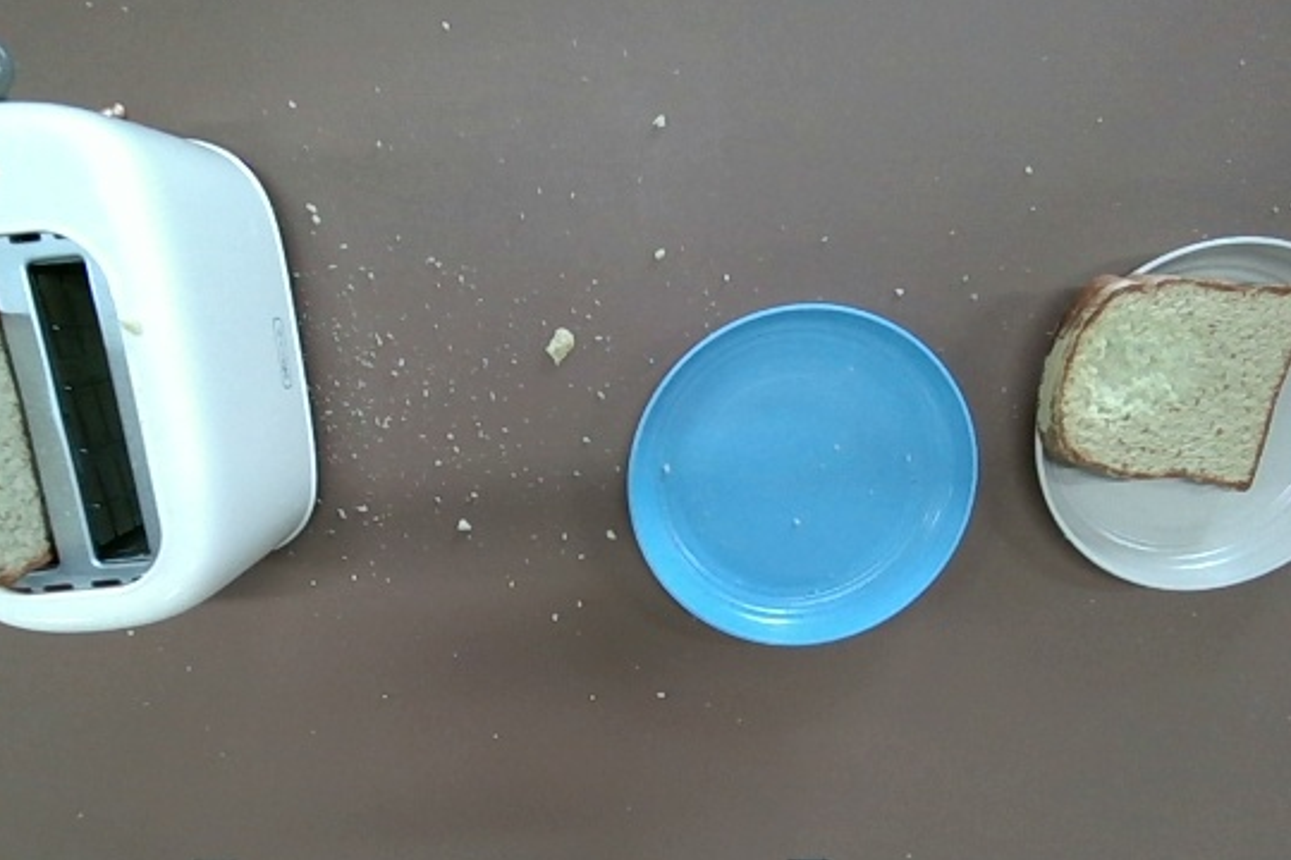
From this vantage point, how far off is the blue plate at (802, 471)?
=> 54.1 centimeters from the camera.
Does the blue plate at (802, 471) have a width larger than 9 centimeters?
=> Yes.
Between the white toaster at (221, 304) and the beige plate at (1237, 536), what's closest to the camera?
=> The white toaster, it seems.
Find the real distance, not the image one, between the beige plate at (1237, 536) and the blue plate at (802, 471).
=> The distance is about 26.2 centimeters.
